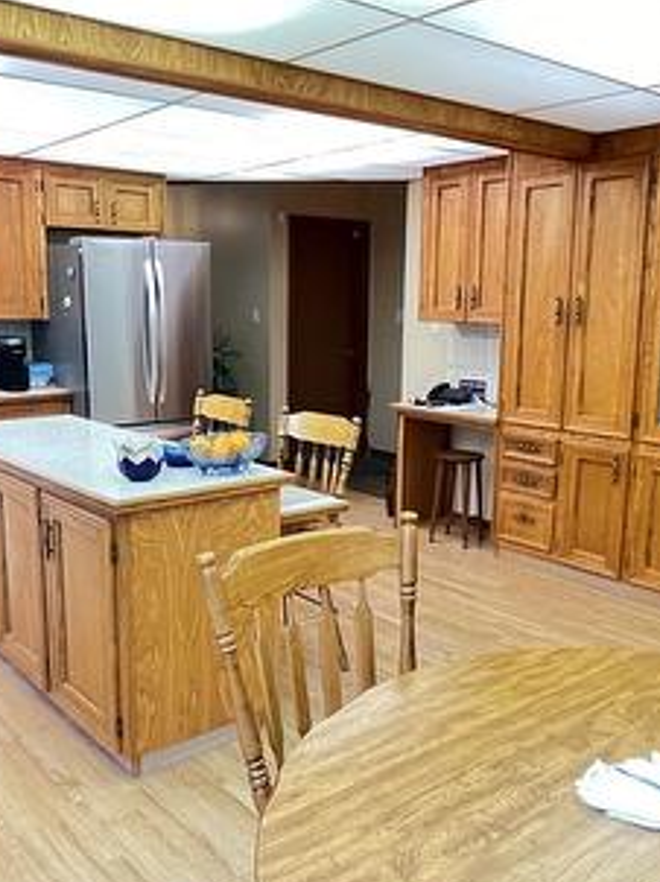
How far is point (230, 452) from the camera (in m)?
2.660
